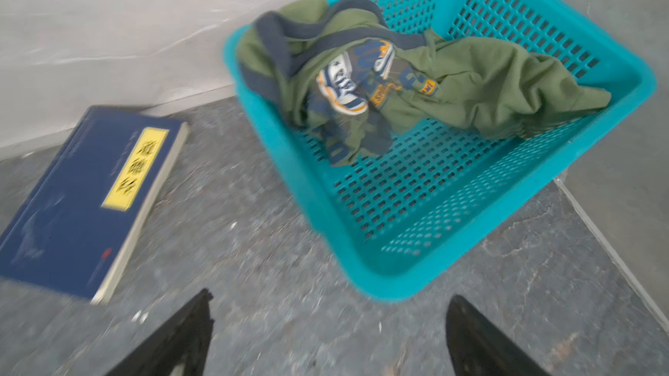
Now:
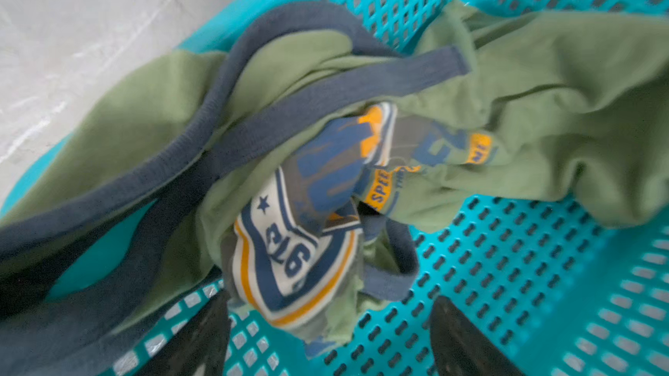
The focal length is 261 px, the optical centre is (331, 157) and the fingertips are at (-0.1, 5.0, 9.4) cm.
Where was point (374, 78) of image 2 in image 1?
[387, 33]
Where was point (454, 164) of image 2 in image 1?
[417, 91]
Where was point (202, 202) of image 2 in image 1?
[307, 63]
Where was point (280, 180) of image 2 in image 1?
[345, 55]
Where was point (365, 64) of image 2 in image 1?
[383, 28]
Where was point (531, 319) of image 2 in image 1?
[446, 182]
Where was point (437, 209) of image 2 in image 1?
[406, 114]
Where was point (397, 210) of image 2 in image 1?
[385, 107]
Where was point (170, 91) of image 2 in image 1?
[312, 9]
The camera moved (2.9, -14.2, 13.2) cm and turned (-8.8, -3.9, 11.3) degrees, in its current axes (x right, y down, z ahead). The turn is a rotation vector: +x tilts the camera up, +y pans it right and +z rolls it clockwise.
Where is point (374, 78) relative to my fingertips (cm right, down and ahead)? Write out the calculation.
Match in image 1: (387, 33)
Lens distortion: small, but non-square pixels can throw off triangulation
Depth by eye ≈ 12.0 cm
Right of the camera ≈ 2.0 cm
Down from the camera ≈ -3.4 cm
From the fingertips = (right, down, depth) - fingertips = (2.0, -3.4, 12.0) - (-0.1, 5.0, 9.4) = (2.1, -8.4, 2.6) cm
Is that point where the fingertips would close? no
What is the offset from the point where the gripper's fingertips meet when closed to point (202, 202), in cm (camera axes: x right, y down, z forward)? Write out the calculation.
Match in image 1: (307, 63)
Lens distortion: small, but non-square pixels can throw off triangulation
Depth by eye ≈ 11.8 cm
Right of the camera = (x - centre x) × depth / focal length = (202 - 331) × 11.8 / 261 = -5.8 cm
Down from the camera = (y - centre y) × depth / focal length = (202 - 157) × 11.8 / 261 = 2.0 cm
From the fingertips = (right, down, depth) - fingertips = (-5.8, 2.0, 11.8) - (-0.1, 5.0, 9.4) = (-5.7, -3.0, 2.4) cm
Is that point where the fingertips would close? no
